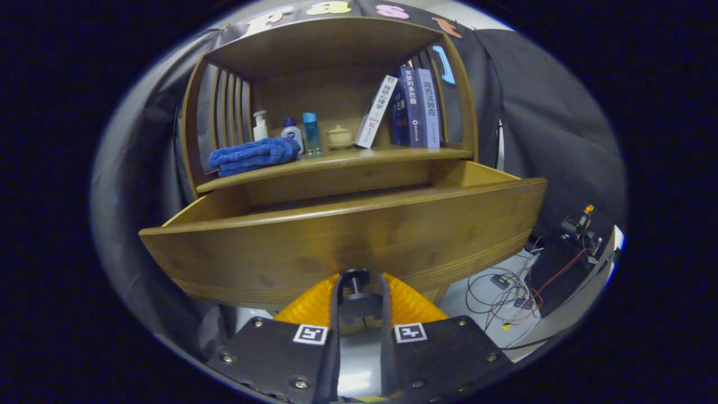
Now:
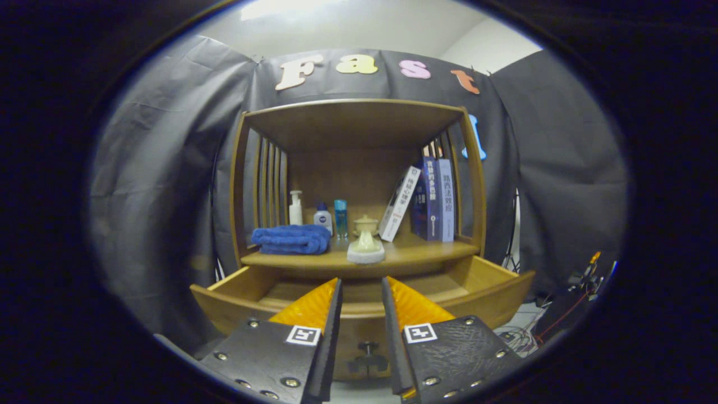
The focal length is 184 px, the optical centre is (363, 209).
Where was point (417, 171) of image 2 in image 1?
[394, 80]
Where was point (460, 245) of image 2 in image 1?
[449, 150]
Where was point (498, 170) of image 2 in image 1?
[482, 98]
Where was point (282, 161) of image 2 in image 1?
[245, 90]
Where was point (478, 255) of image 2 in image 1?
[471, 160]
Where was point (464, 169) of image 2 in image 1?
[444, 91]
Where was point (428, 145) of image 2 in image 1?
[406, 62]
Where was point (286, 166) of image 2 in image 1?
[249, 95]
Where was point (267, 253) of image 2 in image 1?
[226, 174]
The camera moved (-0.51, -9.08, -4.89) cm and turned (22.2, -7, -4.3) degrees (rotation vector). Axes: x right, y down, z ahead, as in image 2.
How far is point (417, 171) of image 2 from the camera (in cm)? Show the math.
Same point in image 1: (394, 80)
Lens distortion: too large to triangulate
Depth ≈ 50.7 cm
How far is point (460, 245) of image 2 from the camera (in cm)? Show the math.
Same point in image 1: (449, 150)
Lens distortion: too large to triangulate
Depth ≈ 38.7 cm
